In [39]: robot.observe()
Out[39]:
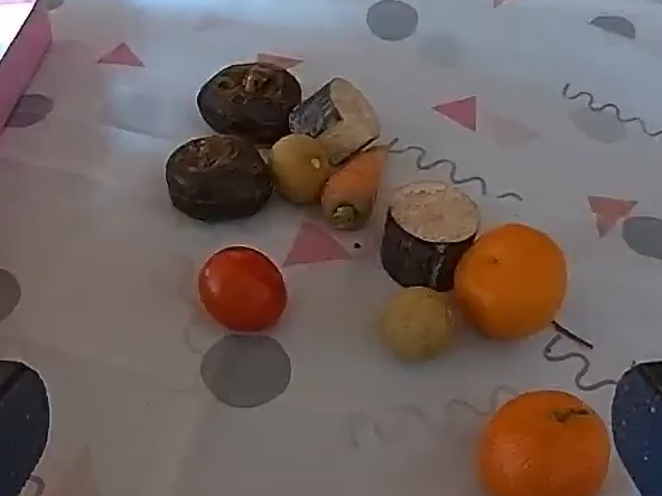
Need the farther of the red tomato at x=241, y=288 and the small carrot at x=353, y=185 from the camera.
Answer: small carrot
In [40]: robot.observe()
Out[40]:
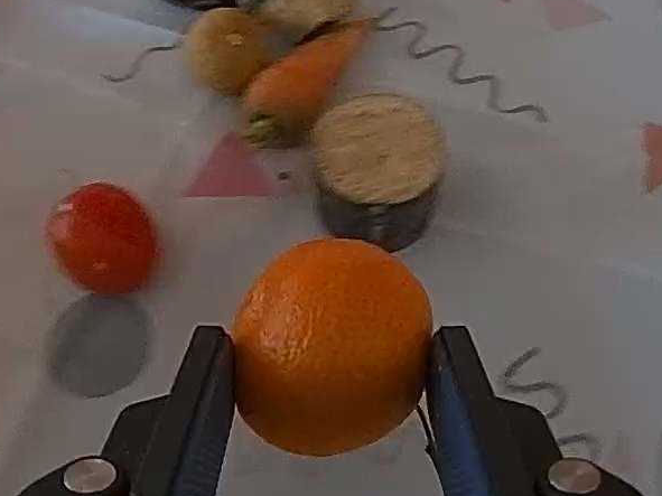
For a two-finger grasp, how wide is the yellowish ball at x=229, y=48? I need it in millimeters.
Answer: 28
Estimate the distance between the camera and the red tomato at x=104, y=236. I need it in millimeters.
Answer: 176
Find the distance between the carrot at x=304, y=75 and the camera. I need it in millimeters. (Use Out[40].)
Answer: 208
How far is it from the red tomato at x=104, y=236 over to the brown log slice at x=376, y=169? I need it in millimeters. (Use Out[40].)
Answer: 74
